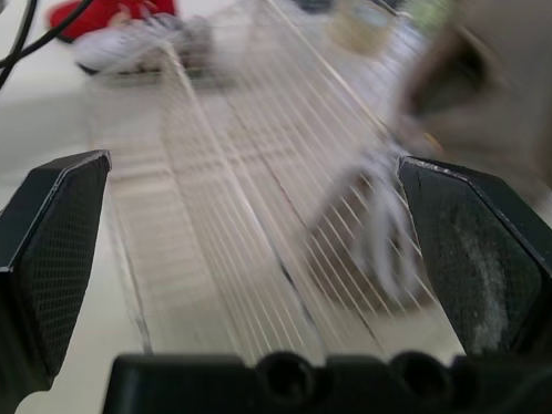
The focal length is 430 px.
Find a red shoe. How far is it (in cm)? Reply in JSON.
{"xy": [128, 1], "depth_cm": 50.6}
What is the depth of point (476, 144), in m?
0.171
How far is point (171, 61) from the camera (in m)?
0.333
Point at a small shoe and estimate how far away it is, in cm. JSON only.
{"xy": [124, 50], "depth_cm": 47.1}
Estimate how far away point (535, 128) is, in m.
0.156
